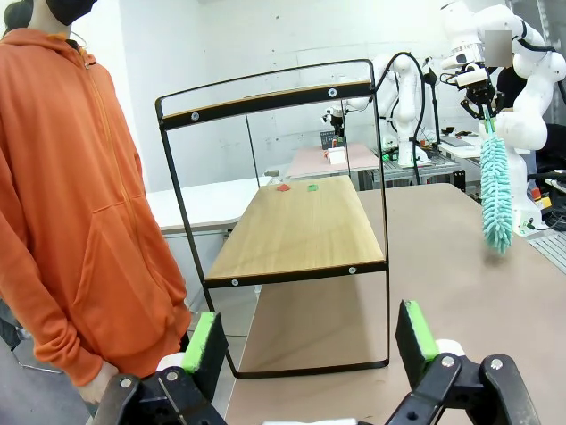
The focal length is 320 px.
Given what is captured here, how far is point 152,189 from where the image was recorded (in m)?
1.901

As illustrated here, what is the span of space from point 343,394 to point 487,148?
0.600 metres

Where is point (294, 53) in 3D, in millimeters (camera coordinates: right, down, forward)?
(120, -1734, 3233)

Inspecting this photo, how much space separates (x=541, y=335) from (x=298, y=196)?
1.564 ft

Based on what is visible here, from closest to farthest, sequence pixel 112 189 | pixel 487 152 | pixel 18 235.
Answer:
pixel 18 235
pixel 112 189
pixel 487 152

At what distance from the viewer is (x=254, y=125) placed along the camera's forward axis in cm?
351.3

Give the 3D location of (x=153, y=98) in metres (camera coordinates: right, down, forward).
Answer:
(-0.881, -0.775, 1.987)

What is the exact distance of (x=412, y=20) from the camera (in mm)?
2965

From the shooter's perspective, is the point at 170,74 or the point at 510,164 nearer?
the point at 510,164

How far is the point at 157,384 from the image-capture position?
94 millimetres

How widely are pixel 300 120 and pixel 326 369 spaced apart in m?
3.306

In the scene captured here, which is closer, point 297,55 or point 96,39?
point 96,39

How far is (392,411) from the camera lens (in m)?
0.306

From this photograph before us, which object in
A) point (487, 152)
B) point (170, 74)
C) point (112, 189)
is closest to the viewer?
point (112, 189)

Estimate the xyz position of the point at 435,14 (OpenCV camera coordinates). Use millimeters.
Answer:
(1723, -2255, 2905)

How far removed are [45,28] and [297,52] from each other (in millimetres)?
3207

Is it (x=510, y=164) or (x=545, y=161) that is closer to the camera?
(x=510, y=164)

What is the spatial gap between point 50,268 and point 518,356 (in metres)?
0.694

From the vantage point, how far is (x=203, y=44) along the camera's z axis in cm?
318.9

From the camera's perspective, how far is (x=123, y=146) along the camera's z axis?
583mm

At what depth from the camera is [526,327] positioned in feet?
1.191

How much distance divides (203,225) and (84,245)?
62.3 centimetres

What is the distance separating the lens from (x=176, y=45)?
7.968 ft
